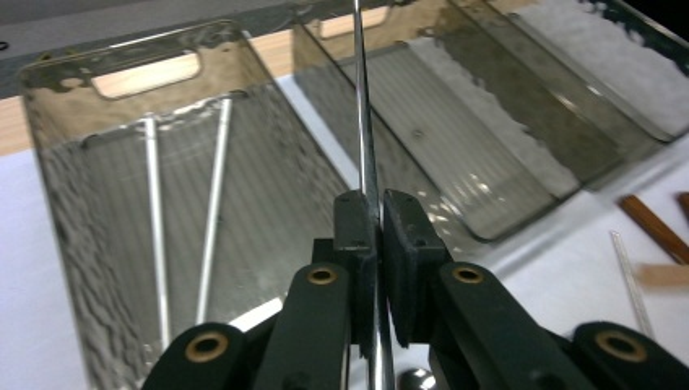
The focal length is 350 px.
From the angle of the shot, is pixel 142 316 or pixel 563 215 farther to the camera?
pixel 563 215

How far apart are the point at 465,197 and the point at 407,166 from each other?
0.099 m

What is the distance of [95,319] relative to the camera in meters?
0.174

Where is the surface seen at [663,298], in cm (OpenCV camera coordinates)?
(26.0, 8.4, 28.6)

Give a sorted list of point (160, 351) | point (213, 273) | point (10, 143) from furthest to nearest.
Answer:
point (10, 143) > point (213, 273) > point (160, 351)

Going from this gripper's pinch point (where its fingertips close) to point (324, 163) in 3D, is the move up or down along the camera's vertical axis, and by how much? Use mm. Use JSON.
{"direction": "up", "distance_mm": 28}

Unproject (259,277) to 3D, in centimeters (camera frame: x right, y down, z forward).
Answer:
(-6.2, 5.9, 25.6)

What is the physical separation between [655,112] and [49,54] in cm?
171.8

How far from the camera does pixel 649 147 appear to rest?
0.276 m

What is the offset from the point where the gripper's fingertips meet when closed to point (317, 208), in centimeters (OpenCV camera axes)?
(-3.1, 0.3, 17.2)

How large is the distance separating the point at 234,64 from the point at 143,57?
75 mm

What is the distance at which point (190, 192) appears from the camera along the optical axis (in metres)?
0.286

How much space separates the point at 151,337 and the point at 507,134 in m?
0.343

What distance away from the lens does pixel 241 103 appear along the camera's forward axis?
1.112 ft

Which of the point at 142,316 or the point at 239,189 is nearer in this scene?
the point at 142,316

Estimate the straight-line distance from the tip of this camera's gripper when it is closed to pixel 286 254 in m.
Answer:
0.167

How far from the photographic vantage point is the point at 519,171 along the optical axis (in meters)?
0.336

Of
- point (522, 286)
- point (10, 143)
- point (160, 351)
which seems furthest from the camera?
point (10, 143)

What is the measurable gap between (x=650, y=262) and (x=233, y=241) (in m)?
0.351

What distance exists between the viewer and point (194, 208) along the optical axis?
0.915 feet

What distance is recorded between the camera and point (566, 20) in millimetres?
430

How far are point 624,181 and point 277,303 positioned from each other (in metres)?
0.350

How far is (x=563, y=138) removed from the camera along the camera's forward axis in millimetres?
295

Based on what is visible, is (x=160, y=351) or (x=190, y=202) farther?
(x=190, y=202)

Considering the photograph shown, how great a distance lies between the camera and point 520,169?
1.105 ft

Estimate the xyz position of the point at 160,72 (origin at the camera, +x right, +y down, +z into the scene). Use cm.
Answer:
(-15.6, -10.4, 29.6)

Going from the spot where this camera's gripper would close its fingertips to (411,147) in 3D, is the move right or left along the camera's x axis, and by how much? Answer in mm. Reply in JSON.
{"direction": "right", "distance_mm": 55}
